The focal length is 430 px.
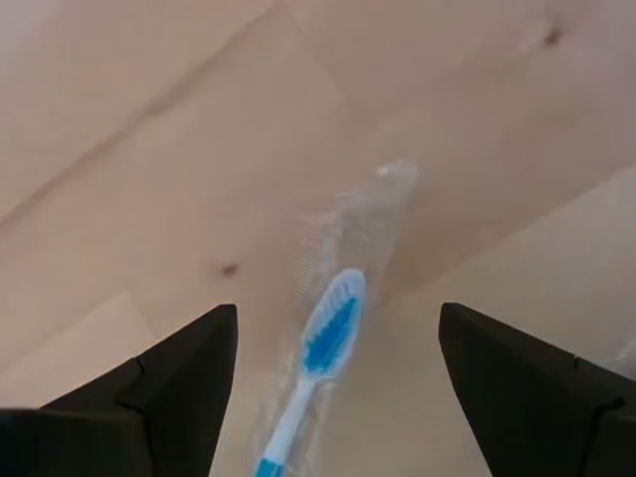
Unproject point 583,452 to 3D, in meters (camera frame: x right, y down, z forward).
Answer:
(0.037, 0.030, 0.061)

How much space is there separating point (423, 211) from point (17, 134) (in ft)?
0.478

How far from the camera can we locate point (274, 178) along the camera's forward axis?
0.133 meters

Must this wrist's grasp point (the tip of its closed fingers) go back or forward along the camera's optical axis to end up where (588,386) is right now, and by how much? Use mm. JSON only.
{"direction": "back", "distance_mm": 45}

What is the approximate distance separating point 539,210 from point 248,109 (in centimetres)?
9.0

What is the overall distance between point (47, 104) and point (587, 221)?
0.177m

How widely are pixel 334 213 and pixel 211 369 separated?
2.49 inches

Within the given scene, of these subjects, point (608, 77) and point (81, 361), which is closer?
point (608, 77)

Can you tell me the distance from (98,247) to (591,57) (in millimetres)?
160

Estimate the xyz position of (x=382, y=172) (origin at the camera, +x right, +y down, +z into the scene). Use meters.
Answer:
(0.019, -0.019, 0.127)

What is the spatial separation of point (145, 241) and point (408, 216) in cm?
8.7

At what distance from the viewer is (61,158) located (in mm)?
148

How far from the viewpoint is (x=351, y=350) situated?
131 millimetres

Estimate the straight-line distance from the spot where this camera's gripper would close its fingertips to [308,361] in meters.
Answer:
0.030

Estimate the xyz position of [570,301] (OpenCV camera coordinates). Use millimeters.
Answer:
(69, 17, 119)

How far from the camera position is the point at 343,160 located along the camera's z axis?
5.08 inches

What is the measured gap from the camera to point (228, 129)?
0.135m

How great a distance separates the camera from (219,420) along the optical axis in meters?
0.090

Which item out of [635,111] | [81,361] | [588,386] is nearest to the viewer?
[588,386]

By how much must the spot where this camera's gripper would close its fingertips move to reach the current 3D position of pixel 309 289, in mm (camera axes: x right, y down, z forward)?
(-7, -4, 23)

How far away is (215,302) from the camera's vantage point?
0.456 ft

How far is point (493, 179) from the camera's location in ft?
0.399

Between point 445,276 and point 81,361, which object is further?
point 81,361

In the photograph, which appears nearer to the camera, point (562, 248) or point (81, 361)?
point (562, 248)

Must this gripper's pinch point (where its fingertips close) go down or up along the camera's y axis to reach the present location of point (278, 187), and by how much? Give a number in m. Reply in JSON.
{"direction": "up", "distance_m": 0.036}

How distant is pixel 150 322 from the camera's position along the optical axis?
0.473 ft

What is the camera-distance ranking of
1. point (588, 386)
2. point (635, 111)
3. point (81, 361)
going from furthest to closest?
point (81, 361) → point (635, 111) → point (588, 386)
